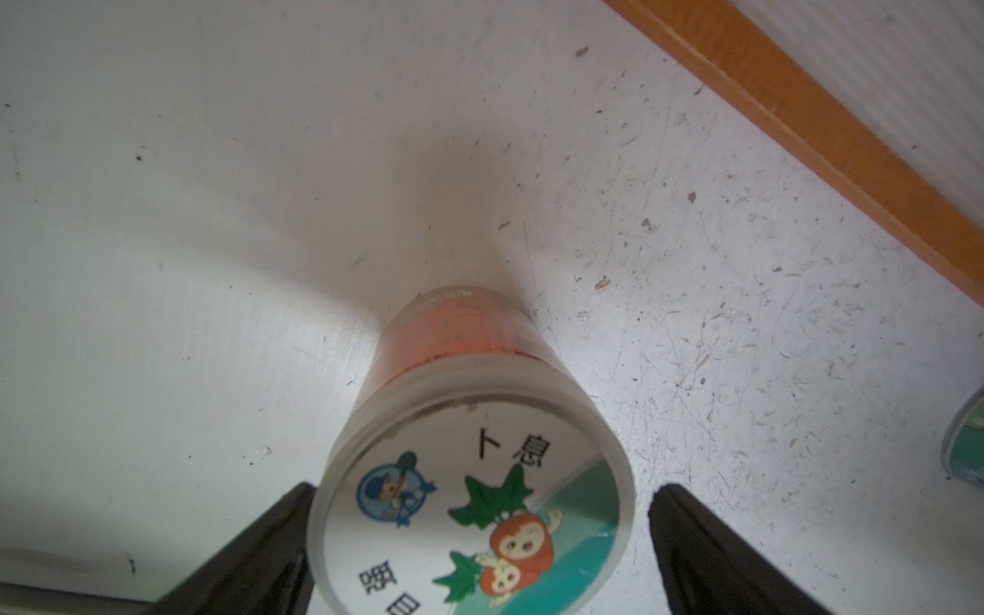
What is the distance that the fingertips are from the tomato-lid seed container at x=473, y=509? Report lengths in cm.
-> 2.3 cm
